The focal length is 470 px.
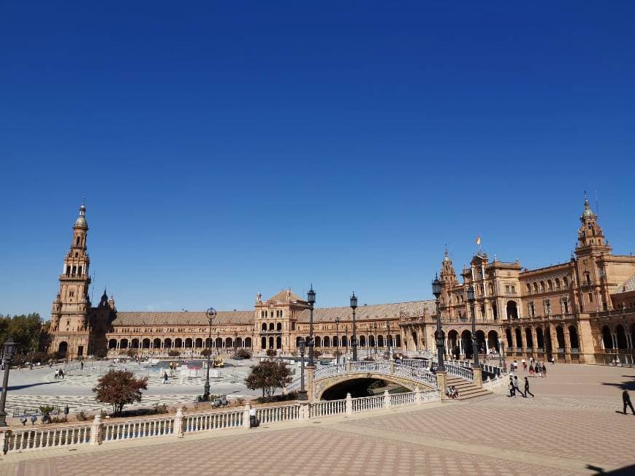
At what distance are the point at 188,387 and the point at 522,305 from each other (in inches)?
2235

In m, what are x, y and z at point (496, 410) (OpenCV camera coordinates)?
(8.55, 8.26, 22.43)

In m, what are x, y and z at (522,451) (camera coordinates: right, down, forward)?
(5.90, 6.15, 13.50)

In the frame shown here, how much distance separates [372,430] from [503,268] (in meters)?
69.2

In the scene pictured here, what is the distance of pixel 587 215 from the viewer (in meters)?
65.3

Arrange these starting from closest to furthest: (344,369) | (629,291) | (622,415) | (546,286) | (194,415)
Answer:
(194,415) < (622,415) < (344,369) < (629,291) < (546,286)

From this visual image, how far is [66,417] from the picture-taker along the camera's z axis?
92.2ft

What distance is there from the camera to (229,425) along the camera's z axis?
18.2 metres

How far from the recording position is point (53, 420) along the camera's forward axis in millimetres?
26860

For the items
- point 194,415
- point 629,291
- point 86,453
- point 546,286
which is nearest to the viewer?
point 86,453

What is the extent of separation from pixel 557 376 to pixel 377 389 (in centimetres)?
2065

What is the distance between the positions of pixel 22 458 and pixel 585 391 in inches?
1229

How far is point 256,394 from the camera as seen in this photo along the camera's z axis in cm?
4174

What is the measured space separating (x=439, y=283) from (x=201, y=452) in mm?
17594

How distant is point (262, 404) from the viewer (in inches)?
1231

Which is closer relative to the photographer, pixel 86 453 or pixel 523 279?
pixel 86 453

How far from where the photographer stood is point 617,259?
208 feet

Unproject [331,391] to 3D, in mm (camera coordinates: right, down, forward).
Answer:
(1118, 12436, 37905)

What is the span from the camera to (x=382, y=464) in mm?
12172

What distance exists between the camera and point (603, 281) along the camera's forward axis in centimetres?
6278

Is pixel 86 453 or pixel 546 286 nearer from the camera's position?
pixel 86 453

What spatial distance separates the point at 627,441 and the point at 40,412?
3266 cm

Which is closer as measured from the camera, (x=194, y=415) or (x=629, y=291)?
(x=194, y=415)
